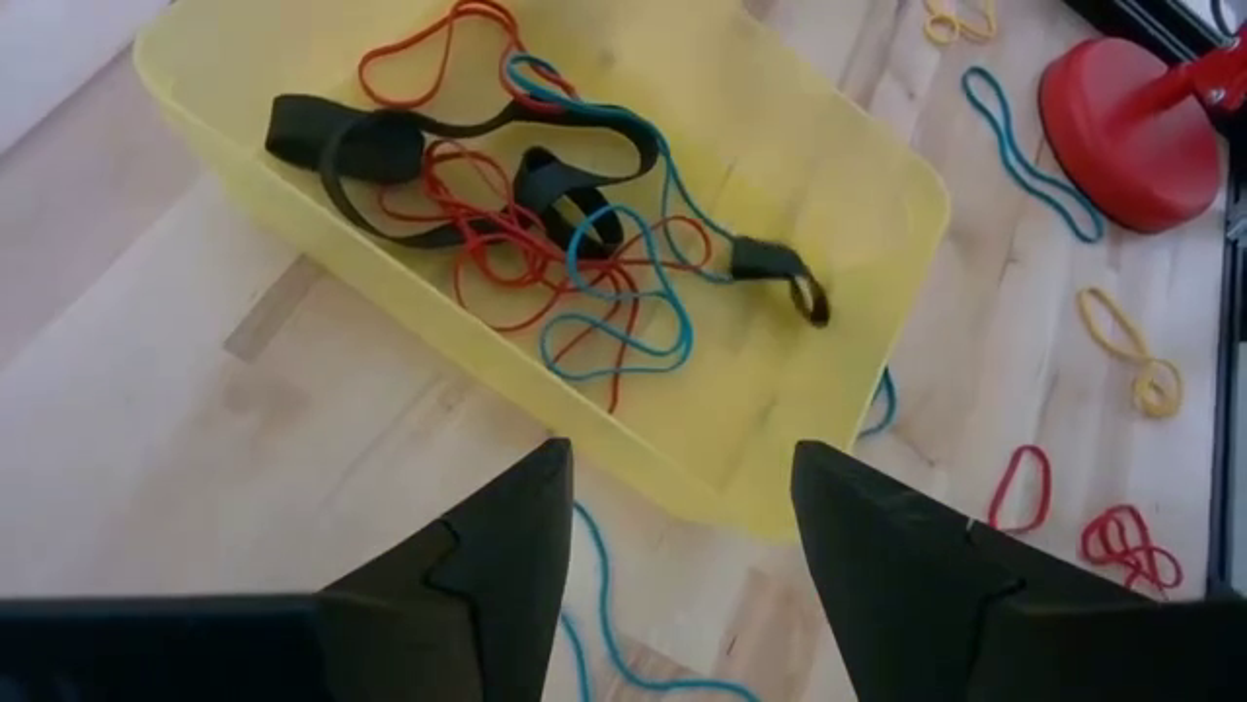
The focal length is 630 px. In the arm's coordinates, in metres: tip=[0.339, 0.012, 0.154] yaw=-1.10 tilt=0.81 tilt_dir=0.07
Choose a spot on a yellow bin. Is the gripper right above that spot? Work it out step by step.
Yellow bin: pixel (803, 174)
Spot straight below the gripper: (508, 543)
Error right in the image ~ 0.132 m
Error up in the image ~ 0.183 m
Image right, in the arm's axes = (cos(yaw), sin(yaw)) = (cos(-1.10), sin(-1.10)) = (0.454, -0.891)
Image up, in the arm's axes = (-sin(yaw), cos(yaw)) = (0.891, 0.454)
Move = error right * image right + error up * image up = 0.132 * (0.454, -0.891) + 0.183 * (0.891, 0.454) = (0.223, -0.035) m
Goal = tip + move = (0.339, 0.012) + (0.223, -0.035) = (0.562, -0.023) m
Distance to move = sqrt(0.223**2 + (-0.035)**2) = 0.226 m
Lined up (within 0.02 m)? 0.226 >= 0.02, so no
